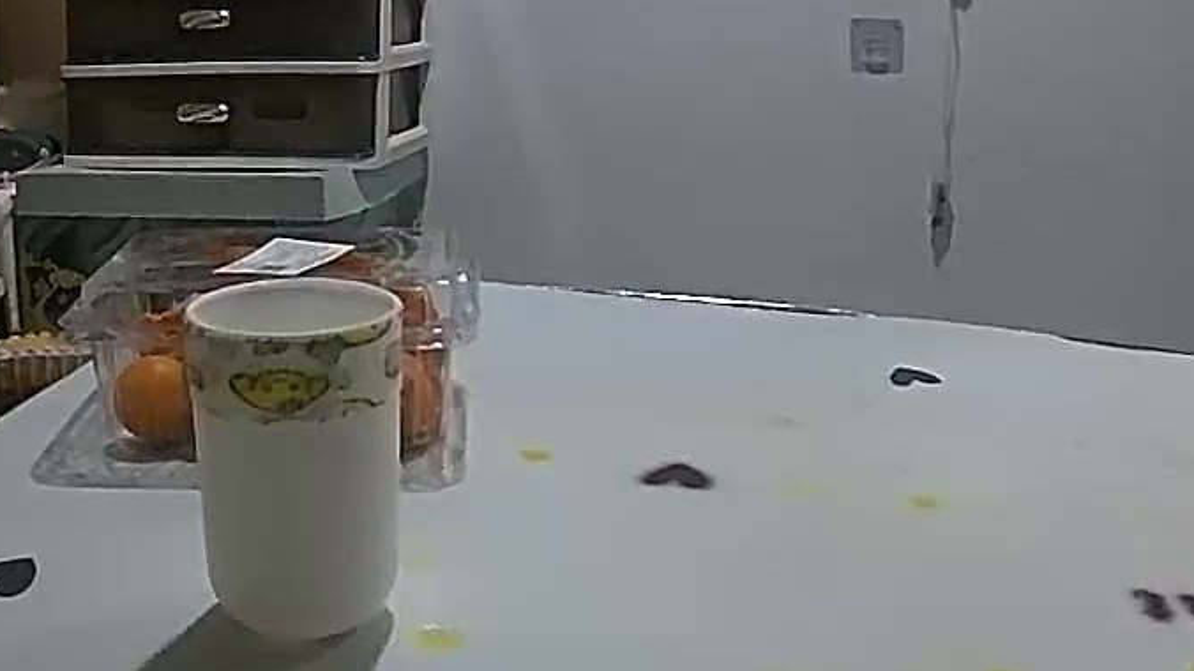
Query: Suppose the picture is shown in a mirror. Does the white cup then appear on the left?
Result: no
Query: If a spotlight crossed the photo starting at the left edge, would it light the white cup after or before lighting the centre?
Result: before
